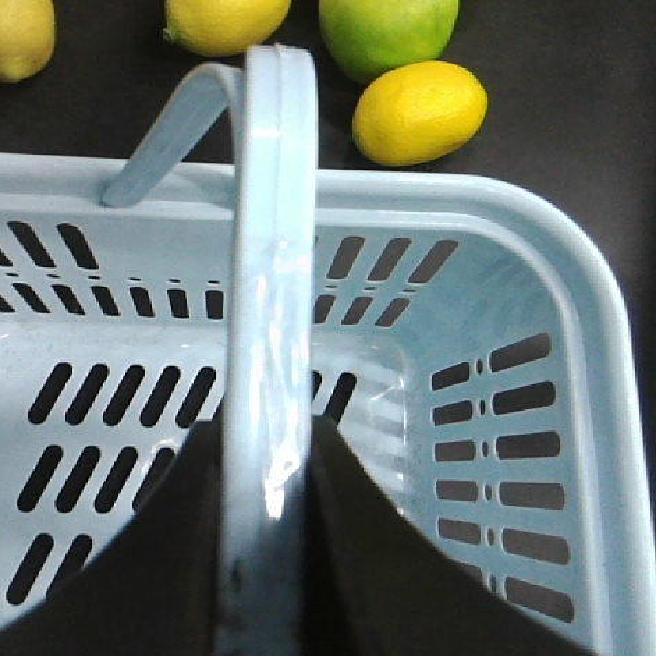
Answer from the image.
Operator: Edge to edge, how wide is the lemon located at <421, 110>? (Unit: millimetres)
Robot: Roughly 54mm
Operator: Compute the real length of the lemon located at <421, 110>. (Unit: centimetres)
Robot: Roughly 7.8cm
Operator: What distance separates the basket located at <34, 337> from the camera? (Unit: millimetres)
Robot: Roughly 346mm
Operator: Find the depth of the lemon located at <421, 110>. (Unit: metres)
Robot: Roughly 0.382m
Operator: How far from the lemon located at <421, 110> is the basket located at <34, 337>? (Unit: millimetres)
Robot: Roughly 240mm
